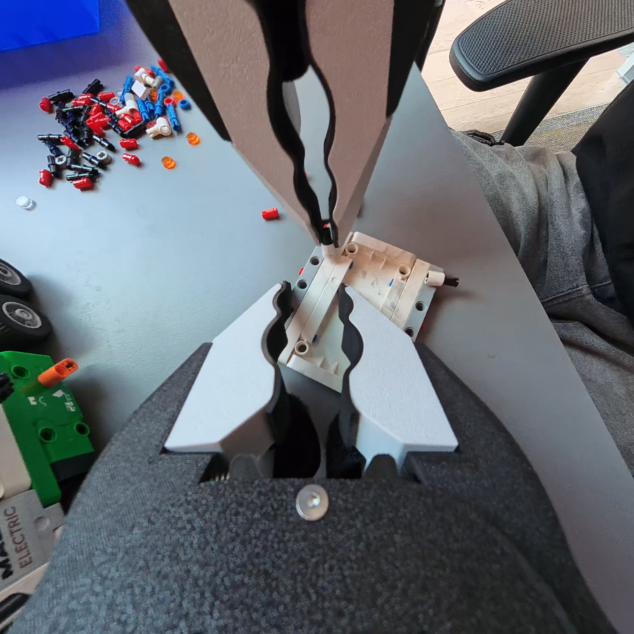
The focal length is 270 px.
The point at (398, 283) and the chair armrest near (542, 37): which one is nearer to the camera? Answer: the point at (398, 283)
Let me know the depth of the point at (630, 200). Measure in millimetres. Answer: 221 mm
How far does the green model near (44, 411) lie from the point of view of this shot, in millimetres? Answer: 116 mm
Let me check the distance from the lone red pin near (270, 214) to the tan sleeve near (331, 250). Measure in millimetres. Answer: 49 mm
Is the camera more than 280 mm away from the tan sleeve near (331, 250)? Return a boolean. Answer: false
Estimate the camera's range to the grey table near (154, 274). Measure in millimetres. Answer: 164 mm
